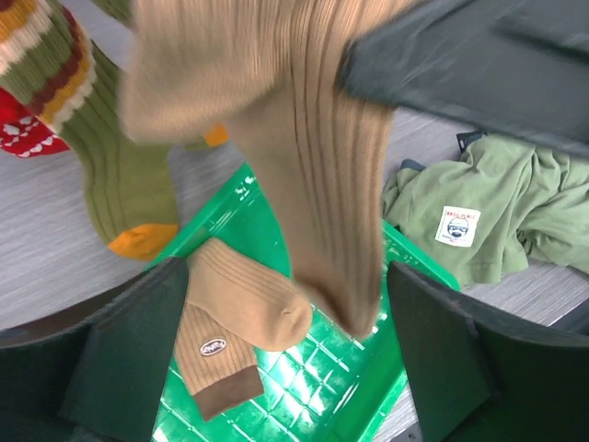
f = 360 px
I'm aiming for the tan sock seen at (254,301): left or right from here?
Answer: Looks like left.
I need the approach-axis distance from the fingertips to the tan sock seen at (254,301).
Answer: The tan sock seen at (254,301): 9.5 centimetres.
